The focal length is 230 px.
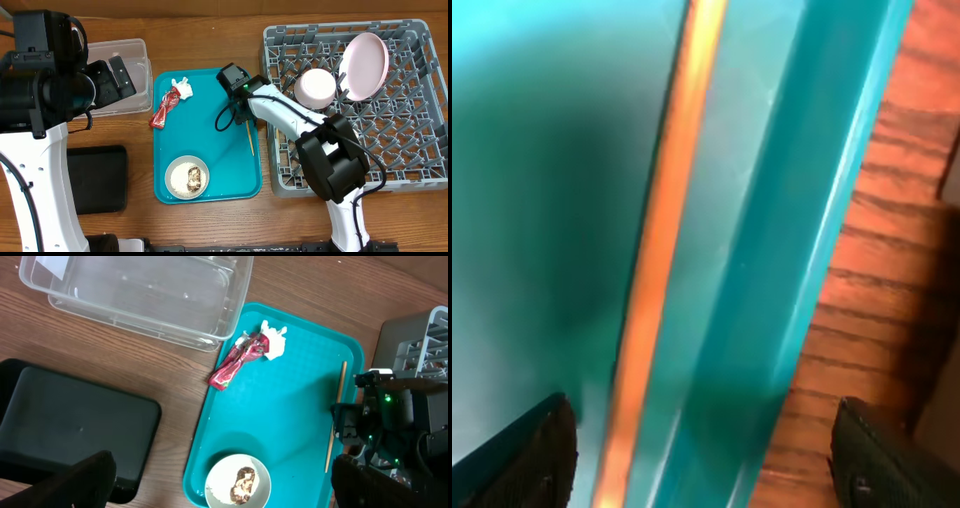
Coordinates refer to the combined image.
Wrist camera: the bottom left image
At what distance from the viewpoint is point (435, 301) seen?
1.787ft

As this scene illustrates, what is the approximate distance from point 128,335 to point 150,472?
10.36 inches

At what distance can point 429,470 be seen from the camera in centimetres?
25.1

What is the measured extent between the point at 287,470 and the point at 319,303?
0.362 meters

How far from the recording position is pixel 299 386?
479mm

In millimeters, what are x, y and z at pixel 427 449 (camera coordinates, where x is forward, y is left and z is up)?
(256, -231, -76)

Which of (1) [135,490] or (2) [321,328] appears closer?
(1) [135,490]

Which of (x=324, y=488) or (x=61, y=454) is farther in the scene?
(x=324, y=488)

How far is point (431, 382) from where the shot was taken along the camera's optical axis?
271 millimetres

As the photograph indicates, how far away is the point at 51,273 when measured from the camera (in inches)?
14.79

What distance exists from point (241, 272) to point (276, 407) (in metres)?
0.264

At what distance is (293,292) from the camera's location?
0.488 metres

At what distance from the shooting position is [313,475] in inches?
18.72

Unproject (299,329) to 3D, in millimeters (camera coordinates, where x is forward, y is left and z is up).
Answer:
(482, -159, 113)

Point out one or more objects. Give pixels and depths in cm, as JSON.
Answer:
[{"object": "tray", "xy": [294, 417], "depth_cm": 47.5}]

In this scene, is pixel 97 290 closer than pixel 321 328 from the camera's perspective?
Yes

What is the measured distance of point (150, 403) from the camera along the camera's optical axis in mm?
428

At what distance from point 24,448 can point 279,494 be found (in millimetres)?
482
